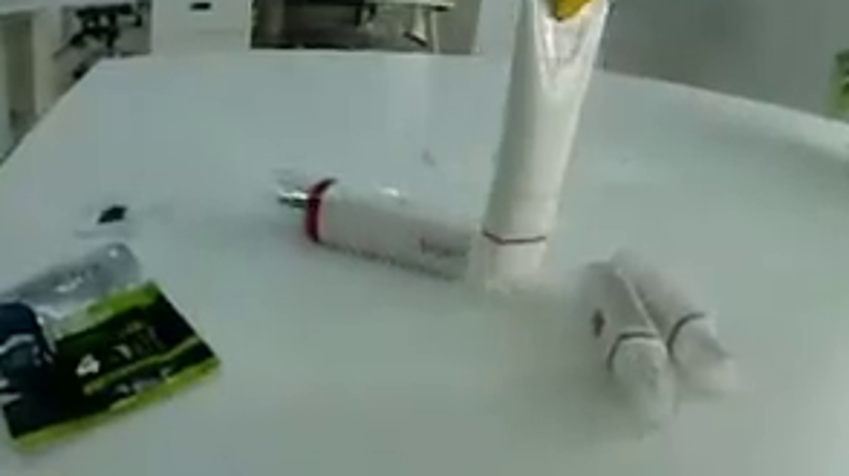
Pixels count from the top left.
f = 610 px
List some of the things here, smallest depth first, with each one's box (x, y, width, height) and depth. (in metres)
white tube: [583, 263, 93, 164], 0.324 m
white tube: [612, 251, 124, 144], 0.354 m
white cylindrical bottle: [280, 179, 194, 101], 0.399 m

